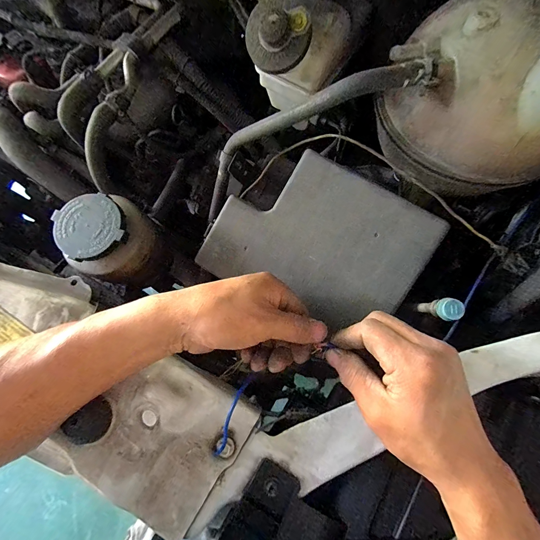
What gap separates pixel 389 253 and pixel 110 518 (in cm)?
149.0

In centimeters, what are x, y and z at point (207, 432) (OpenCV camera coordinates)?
(-5.7, 14.9, 26.7)

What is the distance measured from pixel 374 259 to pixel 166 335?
20.5 cm

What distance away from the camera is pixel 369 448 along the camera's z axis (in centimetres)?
25.1

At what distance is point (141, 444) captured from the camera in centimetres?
26.0

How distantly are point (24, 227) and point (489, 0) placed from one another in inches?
24.80

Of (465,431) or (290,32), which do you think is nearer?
(465,431)

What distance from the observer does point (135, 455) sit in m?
0.258

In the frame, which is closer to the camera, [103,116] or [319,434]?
[319,434]

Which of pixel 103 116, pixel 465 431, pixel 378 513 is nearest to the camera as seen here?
pixel 465 431

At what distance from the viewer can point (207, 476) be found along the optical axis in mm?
259

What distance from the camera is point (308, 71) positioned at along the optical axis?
0.289 m

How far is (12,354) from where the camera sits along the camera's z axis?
8.43 inches

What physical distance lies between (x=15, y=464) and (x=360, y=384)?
169.9cm

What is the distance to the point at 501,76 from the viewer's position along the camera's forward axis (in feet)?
0.725

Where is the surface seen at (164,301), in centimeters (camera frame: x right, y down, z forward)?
(-7.9, 2.4, 21.8)

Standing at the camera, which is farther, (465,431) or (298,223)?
(298,223)

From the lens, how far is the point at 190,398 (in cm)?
26.7

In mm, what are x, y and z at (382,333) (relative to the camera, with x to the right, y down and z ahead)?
(83, 46, 213)

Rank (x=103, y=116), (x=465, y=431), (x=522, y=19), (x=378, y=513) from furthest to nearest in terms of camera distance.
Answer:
1. (x=103, y=116)
2. (x=378, y=513)
3. (x=522, y=19)
4. (x=465, y=431)

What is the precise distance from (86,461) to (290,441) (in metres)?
0.181

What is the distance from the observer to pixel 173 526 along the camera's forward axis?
25.0 cm

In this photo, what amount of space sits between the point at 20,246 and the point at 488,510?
640 mm
